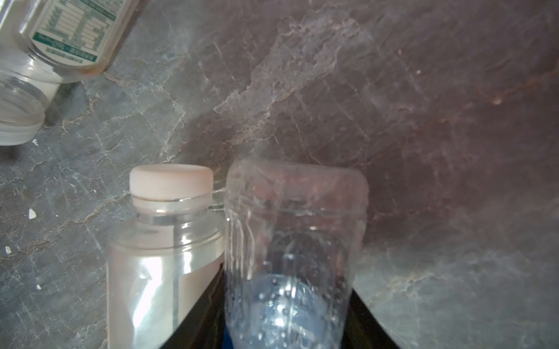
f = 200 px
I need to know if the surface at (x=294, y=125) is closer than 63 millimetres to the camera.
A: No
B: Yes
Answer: A: No
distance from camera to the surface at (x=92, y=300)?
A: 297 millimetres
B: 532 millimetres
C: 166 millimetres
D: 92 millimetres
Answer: C: 166 millimetres
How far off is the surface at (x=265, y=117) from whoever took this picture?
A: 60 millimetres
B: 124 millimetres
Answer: B: 124 millimetres
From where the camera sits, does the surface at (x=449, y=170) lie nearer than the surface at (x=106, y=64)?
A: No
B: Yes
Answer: B: Yes
